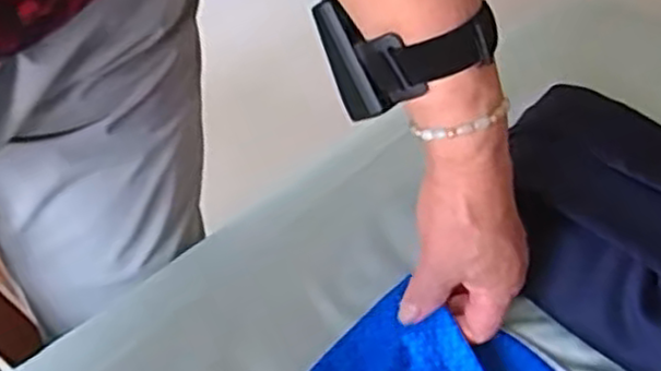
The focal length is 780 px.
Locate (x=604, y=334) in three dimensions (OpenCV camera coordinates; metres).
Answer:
(0.174, 0.094, 0.468)

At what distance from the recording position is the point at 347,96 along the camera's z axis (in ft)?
1.481

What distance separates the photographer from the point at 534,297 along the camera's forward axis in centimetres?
50.9

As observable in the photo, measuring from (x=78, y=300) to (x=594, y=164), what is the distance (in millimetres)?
359

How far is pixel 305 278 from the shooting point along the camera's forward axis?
20.62 inches

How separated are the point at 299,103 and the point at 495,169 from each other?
0.935ft

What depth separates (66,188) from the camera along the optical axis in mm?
496

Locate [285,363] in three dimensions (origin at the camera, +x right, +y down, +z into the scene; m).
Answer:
(-0.026, 0.110, 0.477)

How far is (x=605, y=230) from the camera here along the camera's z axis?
0.463 metres

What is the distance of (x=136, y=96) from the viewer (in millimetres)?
464

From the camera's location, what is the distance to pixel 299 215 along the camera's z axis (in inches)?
22.25

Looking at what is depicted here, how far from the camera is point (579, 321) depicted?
19.05 inches

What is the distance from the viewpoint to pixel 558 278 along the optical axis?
0.496m

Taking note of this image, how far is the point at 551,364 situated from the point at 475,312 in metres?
0.069

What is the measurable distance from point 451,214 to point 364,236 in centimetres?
14.1

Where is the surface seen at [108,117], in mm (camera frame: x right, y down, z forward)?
(-122, -38, 463)
